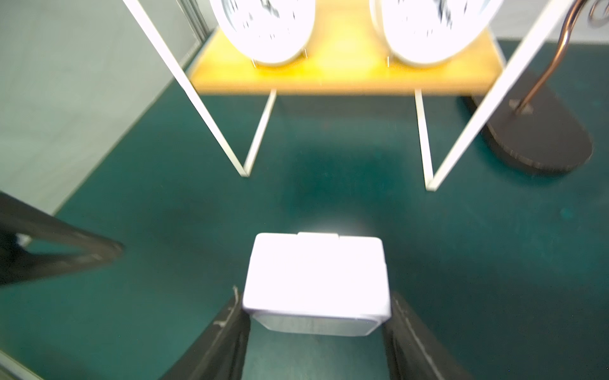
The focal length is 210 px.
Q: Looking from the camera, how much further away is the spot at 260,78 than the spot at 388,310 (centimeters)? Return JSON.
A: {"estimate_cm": 13.3}
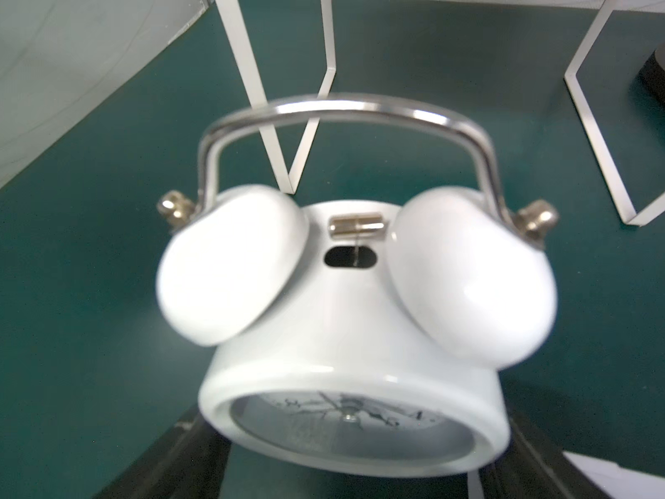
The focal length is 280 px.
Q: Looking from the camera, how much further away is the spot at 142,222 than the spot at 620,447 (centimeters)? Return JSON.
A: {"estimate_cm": 11.7}
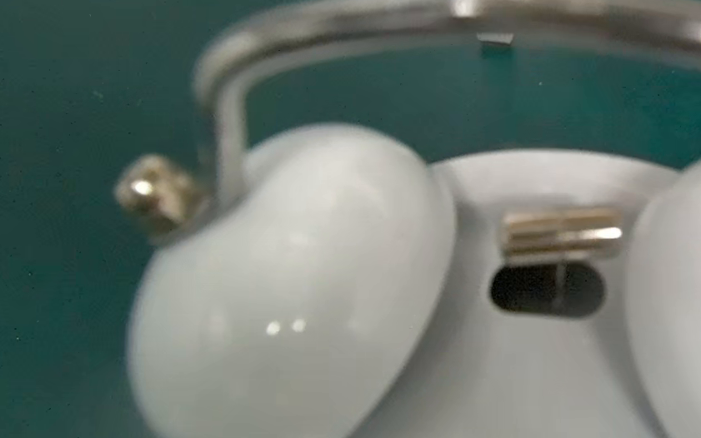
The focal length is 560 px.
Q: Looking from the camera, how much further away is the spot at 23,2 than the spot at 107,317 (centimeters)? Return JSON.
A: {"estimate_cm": 10.1}
